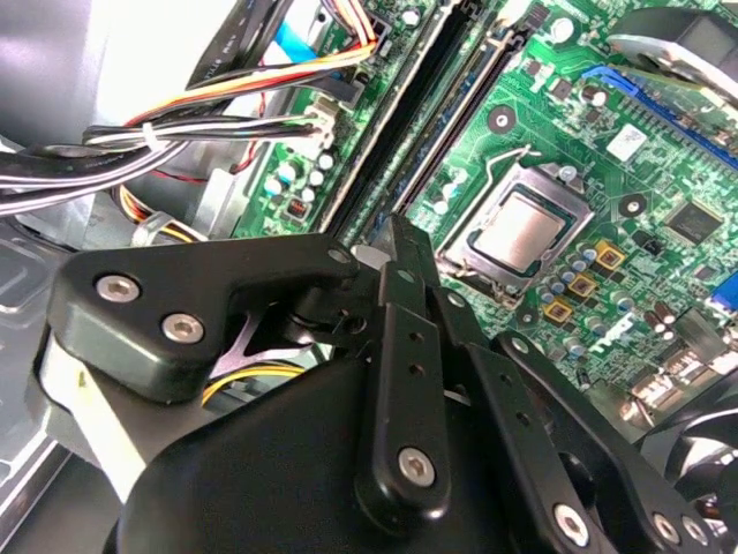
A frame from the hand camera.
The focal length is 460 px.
closer: the point at (x=324, y=69) or the point at (x=392, y=85): The point at (x=324, y=69).
farther object (the point at (x=396, y=171) | the point at (x=434, y=42)): The point at (x=396, y=171).
closer to camera (the point at (x=198, y=34) vs the point at (x=328, y=313)): The point at (x=328, y=313).
depth of the point at (x=422, y=436): 71 mm.
distance the point at (x=392, y=85) to the point at (x=422, y=436): 154 mm.
the point at (x=198, y=34) to the point at (x=328, y=313) straight line: 158 mm.
